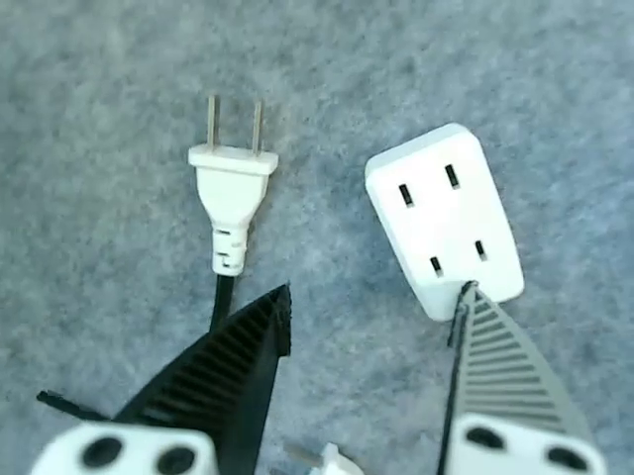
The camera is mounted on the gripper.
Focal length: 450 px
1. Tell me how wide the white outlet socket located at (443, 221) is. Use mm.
32
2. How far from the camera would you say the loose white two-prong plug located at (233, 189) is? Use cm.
12.3
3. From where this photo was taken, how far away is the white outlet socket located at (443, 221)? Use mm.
125
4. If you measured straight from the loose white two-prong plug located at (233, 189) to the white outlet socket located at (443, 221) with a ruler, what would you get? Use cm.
5.9
